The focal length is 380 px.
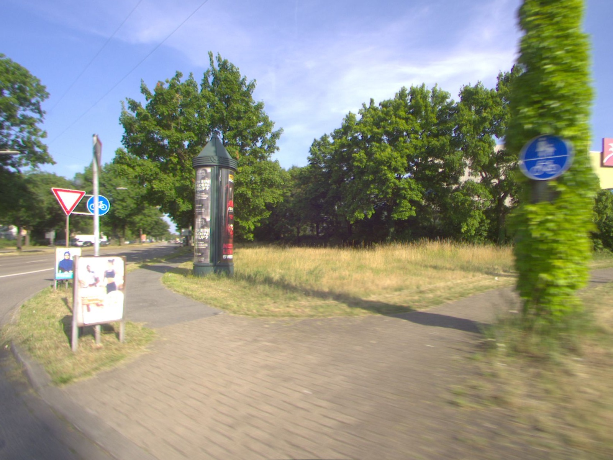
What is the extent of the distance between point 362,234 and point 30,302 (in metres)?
31.0

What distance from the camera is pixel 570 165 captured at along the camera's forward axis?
15.8 ft

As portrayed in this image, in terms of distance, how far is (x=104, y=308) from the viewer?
17.1ft

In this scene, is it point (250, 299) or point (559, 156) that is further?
point (250, 299)

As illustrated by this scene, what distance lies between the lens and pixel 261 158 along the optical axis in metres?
25.5

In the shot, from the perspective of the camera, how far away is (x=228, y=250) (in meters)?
14.2

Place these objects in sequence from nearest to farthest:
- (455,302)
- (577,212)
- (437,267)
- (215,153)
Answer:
(577,212) → (455,302) → (215,153) → (437,267)

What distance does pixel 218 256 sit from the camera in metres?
13.9

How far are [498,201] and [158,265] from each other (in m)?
24.3

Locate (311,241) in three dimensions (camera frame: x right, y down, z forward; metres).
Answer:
(0.57, 1.34, 45.70)

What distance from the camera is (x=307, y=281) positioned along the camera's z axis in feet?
36.4

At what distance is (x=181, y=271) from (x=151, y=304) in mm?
8465

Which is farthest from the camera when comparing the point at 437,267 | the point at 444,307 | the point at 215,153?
the point at 437,267

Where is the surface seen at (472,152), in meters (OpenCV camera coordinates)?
(11.93, -5.31, 26.95)

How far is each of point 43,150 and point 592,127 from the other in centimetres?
3131

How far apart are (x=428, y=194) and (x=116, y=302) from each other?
99.7 feet

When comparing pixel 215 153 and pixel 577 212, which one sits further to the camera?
pixel 215 153

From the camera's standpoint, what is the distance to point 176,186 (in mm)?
19976

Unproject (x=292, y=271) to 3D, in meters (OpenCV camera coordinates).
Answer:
(-0.50, 1.38, 13.00)

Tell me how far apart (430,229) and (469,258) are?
15948mm

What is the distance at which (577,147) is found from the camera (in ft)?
16.1

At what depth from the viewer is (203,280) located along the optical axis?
42.4 feet
